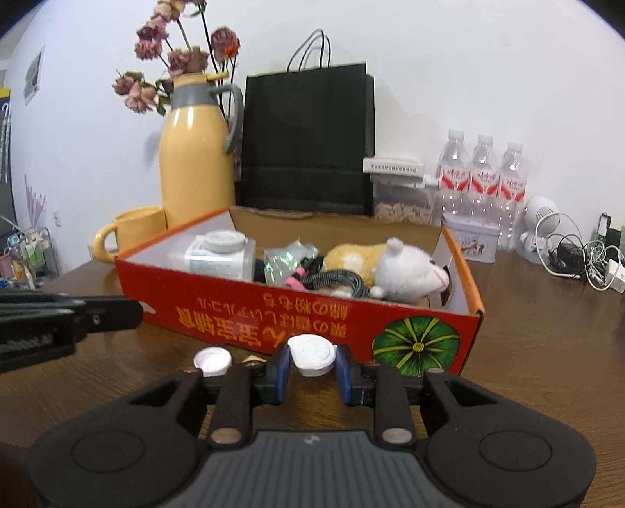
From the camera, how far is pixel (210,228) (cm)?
Approximately 39.4 centimetres.
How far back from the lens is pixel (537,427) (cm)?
It's 4.7 centimetres away.
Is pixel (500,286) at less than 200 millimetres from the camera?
no
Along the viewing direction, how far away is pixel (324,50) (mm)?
It's roughly 487 millimetres from the lens.
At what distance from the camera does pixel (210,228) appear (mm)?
394 millimetres from the camera.
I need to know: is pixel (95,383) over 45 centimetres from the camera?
no
